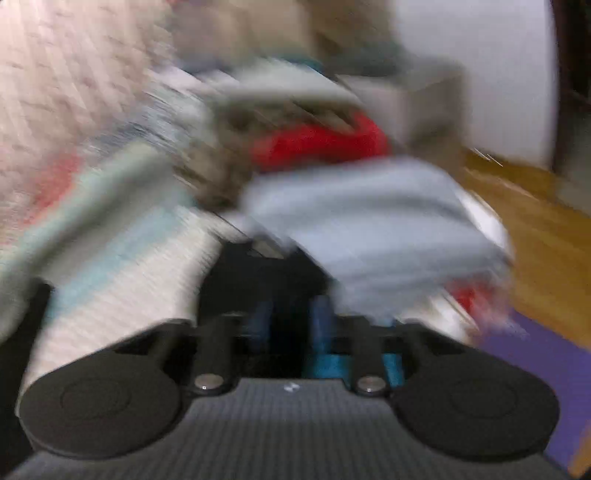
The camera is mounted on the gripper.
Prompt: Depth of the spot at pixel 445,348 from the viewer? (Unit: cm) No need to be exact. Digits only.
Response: 7

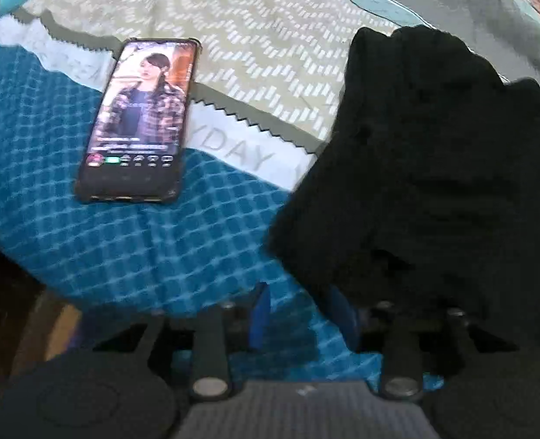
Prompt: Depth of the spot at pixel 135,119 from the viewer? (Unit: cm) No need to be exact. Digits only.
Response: 23

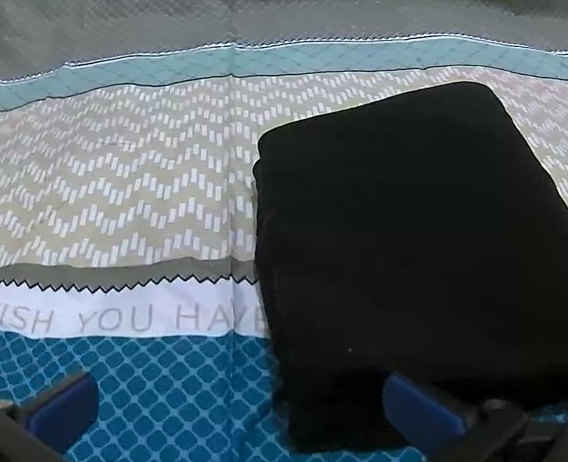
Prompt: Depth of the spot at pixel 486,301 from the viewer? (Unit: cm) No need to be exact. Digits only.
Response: 21

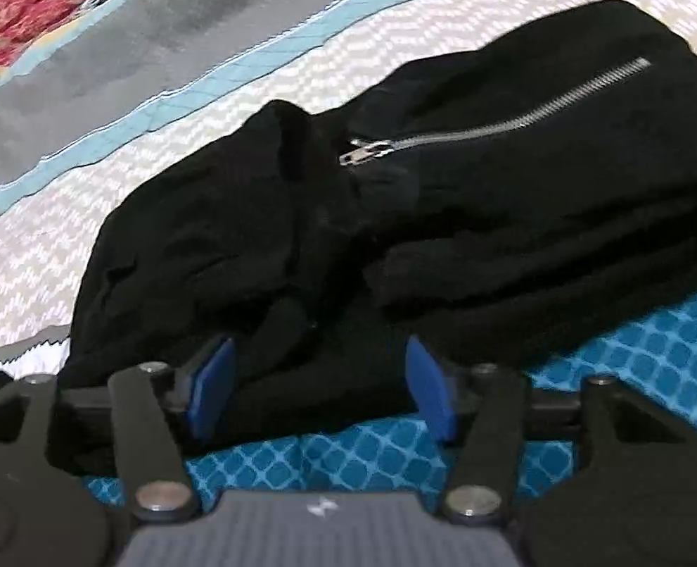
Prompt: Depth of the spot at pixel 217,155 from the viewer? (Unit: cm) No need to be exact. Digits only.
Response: 32

